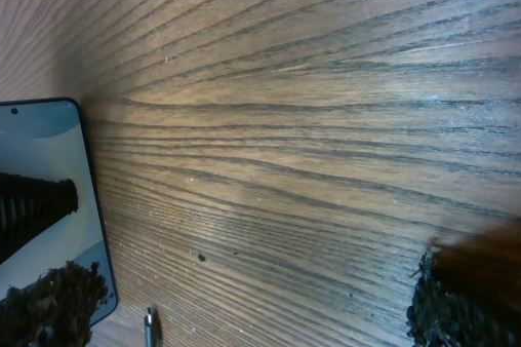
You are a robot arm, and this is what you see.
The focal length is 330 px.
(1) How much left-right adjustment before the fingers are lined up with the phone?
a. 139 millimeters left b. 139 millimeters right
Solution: a.
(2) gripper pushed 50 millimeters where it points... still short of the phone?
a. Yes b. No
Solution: a.
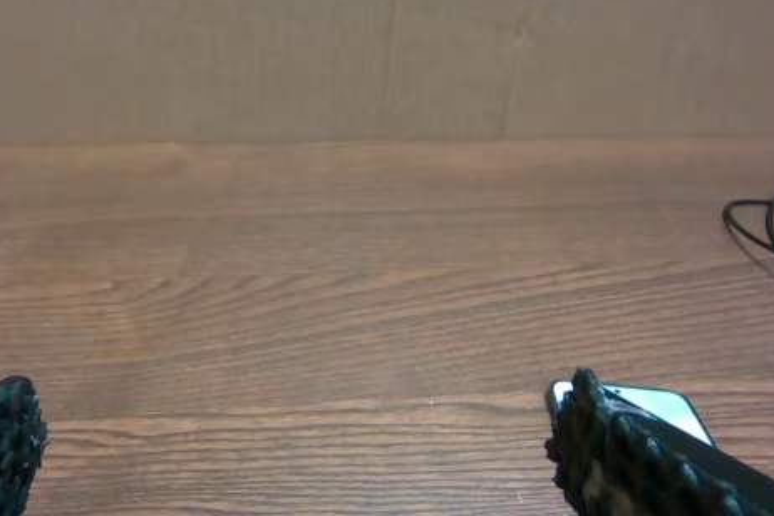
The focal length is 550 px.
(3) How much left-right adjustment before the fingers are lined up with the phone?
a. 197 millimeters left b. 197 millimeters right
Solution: b.
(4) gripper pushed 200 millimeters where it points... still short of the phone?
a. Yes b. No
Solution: b.
